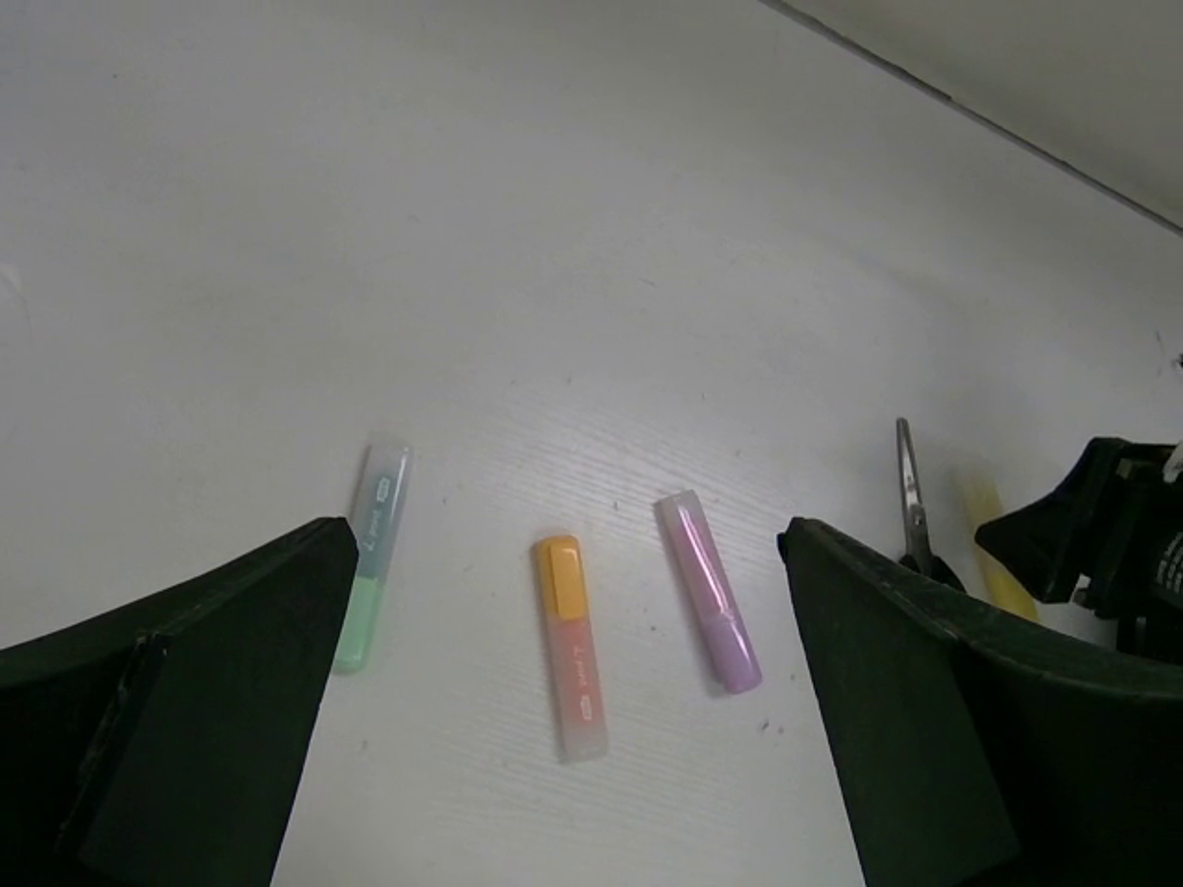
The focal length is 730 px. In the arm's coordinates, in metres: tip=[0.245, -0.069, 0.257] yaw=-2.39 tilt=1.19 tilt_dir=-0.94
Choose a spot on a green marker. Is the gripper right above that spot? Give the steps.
Green marker: pixel (379, 499)
Going straight down, the gripper lands at: (445, 613)
Offset right in the image ≈ -0.037 m
Offset up in the image ≈ 0.055 m
Image right, in the arm's axes = (cos(yaw), sin(yaw)) = (cos(-2.39), sin(-2.39)) = (-0.731, -0.683)
Image up, in the arm's axes = (-sin(yaw), cos(yaw)) = (0.683, -0.731)
Move = offset right * image right + offset up * image up = -0.037 * (-0.731, -0.683) + 0.055 * (0.683, -0.731) = (0.065, -0.015) m
Target = tip + move = (0.245, -0.069) + (0.065, -0.015) = (0.310, -0.084) m
Distance to move = sqrt(0.065^2 + (-0.015)^2) = 0.067 m
Lined up (within 0.02 m)? 0.067 >= 0.02, so no
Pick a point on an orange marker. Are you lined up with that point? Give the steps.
Orange marker: pixel (561, 562)
Going straight down, the gripper lands at: (445, 613)
Offset right in the image ≈ 0.059 m
Offset up in the image ≈ 0.026 m
Image right, in the arm's axes = (cos(yaw), sin(yaw)) = (cos(-2.39), sin(-2.39)) = (-0.731, -0.683)
Image up, in the arm's axes = (-sin(yaw), cos(yaw)) = (0.683, -0.731)
Move = offset right * image right + offset up * image up = 0.059 * (-0.731, -0.683) + 0.026 * (0.683, -0.731) = (-0.025, -0.059) m
Target = tip + move = (0.245, -0.069) + (-0.025, -0.059) = (0.220, -0.128) m
Distance to move = sqrt((-0.025)^2 + (-0.059)^2) = 0.064 m
Lined up (within 0.02 m)? 0.064 >= 0.02, so no
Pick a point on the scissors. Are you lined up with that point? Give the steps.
Scissors: pixel (910, 475)
Going straight down, the gripper lands at: (445, 613)
Offset right in the image ≈ 0.305 m
Offset up in the image ≈ 0.094 m
Image right, in the arm's axes = (cos(yaw), sin(yaw)) = (cos(-2.39), sin(-2.39)) = (-0.731, -0.683)
Image up, in the arm's axes = (-sin(yaw), cos(yaw)) = (0.683, -0.731)
Move = offset right * image right + offset up * image up = 0.305 * (-0.731, -0.683) + 0.094 * (0.683, -0.731) = (-0.159, -0.277) m
Target = tip + move = (0.245, -0.069) + (-0.159, -0.277) = (0.086, -0.346) m
Distance to move = sqrt((-0.159)^2 + (-0.277)^2) = 0.319 m
Lined up (within 0.02 m)? 0.319 >= 0.02, so no
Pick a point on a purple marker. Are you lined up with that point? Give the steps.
Purple marker: pixel (684, 518)
Going straight down, the gripper lands at: (445, 613)
Offset right in the image ≈ 0.134 m
Offset up in the image ≈ 0.055 m
Image right, in the arm's axes = (cos(yaw), sin(yaw)) = (cos(-2.39), sin(-2.39)) = (-0.731, -0.683)
Image up, in the arm's axes = (-sin(yaw), cos(yaw)) = (0.683, -0.731)
Move = offset right * image right + offset up * image up = 0.134 * (-0.731, -0.683) + 0.055 * (0.683, -0.731) = (-0.060, -0.132) m
Target = tip + move = (0.245, -0.069) + (-0.060, -0.132) = (0.185, -0.201) m
Distance to move = sqrt((-0.060)^2 + (-0.132)^2) = 0.145 m
Lined up (within 0.02 m)? 0.145 >= 0.02, so no
